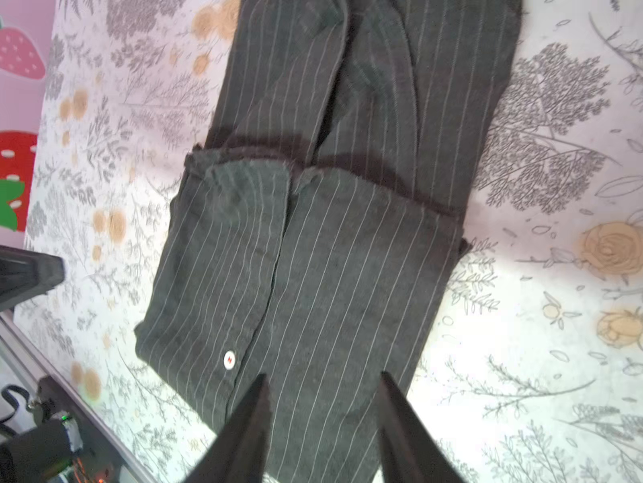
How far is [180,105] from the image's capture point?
289 millimetres

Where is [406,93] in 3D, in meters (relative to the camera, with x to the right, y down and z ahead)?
(0.057, -0.093, 0.179)

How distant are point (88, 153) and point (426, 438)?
0.48 m

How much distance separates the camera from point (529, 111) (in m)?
0.16

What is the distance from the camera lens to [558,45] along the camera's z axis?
6.05 inches

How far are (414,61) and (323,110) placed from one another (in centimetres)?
6.9

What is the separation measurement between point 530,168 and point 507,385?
124 millimetres

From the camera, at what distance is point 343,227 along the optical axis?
18.2 cm

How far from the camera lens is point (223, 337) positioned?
224 millimetres

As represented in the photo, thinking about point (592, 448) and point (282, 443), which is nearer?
point (592, 448)

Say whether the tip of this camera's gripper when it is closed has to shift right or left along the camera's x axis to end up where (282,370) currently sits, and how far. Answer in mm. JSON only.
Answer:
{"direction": "left", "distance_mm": 27}

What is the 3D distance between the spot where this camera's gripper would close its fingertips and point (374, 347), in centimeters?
8.9

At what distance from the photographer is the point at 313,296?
189mm

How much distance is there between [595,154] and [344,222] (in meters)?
0.14

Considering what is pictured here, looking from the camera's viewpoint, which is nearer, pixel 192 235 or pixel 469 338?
pixel 469 338

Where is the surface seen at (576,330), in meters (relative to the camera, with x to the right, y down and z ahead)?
(0.143, 0.047, 0.152)

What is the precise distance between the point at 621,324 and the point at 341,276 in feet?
0.50

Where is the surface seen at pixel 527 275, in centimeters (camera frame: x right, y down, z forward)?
(12.3, 1.9, 16.1)

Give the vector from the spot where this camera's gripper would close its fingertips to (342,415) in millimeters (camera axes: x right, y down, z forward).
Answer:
(15, 62, 91)

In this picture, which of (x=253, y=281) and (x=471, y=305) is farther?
(x=253, y=281)

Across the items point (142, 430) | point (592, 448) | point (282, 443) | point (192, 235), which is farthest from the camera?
point (142, 430)

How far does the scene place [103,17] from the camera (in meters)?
0.35

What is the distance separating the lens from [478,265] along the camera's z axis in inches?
6.82

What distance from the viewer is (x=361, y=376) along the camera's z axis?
179mm

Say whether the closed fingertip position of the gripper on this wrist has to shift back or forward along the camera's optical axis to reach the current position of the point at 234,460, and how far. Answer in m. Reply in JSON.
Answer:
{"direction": "back", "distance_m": 0.034}

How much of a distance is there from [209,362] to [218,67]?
0.26 meters

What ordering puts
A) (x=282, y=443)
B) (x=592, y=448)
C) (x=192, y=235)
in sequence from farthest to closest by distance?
(x=192, y=235)
(x=282, y=443)
(x=592, y=448)
